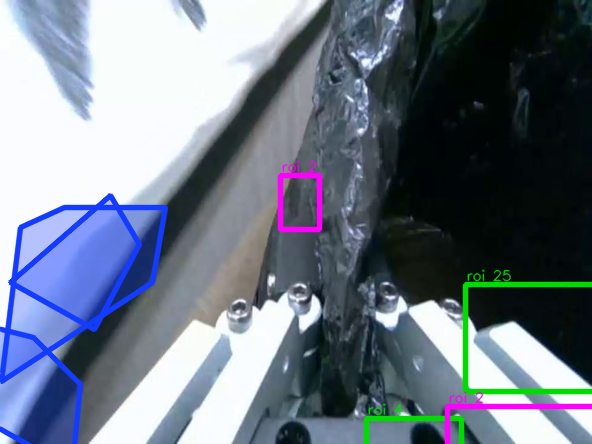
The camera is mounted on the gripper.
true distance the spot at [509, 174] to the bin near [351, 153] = 15.7 cm
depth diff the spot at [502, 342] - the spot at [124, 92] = -9.7 cm
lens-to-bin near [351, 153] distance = 9.9 cm
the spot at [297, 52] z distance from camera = 45.6 cm
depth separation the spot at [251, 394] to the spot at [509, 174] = 13.0 cm
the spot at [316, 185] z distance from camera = 11.0 cm
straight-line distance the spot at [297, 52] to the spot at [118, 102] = 33.6 cm
